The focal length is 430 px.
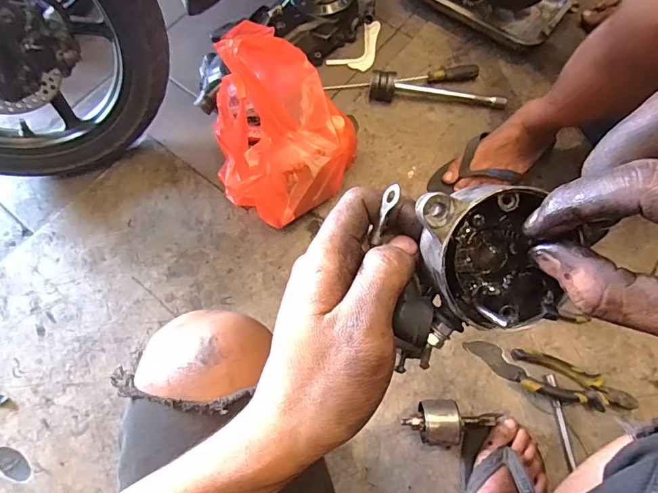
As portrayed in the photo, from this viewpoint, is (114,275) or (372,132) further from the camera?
(372,132)

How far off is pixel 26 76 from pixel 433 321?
0.683 meters

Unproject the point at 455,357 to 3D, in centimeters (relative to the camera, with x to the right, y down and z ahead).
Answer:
(20.3, 17.8, 69.4)

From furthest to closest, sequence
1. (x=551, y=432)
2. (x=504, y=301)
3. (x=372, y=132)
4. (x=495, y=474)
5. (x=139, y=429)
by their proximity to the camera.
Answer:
1. (x=372, y=132)
2. (x=551, y=432)
3. (x=495, y=474)
4. (x=139, y=429)
5. (x=504, y=301)

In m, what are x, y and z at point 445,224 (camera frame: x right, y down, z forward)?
(0.047, -0.009, 0.176)

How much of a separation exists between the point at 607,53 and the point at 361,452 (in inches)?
23.39

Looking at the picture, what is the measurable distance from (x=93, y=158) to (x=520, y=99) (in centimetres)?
83.8

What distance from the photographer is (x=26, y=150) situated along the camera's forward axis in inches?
29.76

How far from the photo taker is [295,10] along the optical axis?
2.899 ft

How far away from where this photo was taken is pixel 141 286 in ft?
2.454

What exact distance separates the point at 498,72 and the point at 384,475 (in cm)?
79.8

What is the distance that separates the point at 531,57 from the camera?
3.011 feet

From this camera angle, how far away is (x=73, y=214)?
2.626ft

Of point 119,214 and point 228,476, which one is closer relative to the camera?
point 228,476

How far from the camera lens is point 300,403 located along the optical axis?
183 mm

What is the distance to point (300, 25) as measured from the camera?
2.911 feet

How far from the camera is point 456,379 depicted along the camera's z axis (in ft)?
2.247

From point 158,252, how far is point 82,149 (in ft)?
0.778

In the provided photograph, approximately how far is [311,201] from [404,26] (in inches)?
20.12

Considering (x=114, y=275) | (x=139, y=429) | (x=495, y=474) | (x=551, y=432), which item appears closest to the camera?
(x=139, y=429)

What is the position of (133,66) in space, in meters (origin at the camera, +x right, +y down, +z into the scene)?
(-0.318, -0.292, 0.704)

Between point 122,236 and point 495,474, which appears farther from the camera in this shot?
point 122,236

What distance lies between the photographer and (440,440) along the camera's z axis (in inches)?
23.86
